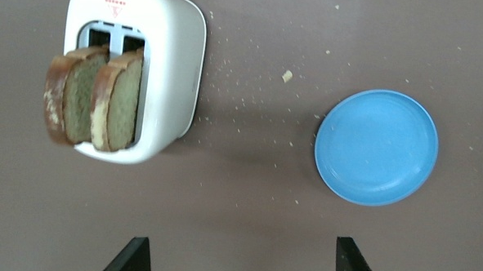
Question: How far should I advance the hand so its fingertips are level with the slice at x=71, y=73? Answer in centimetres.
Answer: 15.9 cm.

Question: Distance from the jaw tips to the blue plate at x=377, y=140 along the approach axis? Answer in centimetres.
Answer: 37.1 cm.

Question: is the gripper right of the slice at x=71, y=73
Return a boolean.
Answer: True

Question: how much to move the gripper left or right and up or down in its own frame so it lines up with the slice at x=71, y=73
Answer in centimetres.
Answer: 18.3 cm to the left; 9.9 cm up.

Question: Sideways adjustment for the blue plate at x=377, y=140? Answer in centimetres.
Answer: 20.0 cm to the right.

